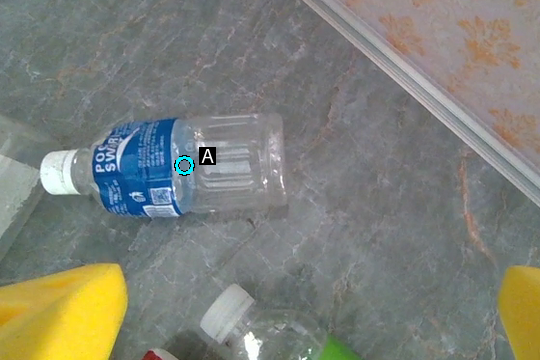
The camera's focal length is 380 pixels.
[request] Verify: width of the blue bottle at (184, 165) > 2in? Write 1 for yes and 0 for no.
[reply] 1
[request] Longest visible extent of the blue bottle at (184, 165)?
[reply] 6.3in
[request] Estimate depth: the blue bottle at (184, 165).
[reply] 9.5in
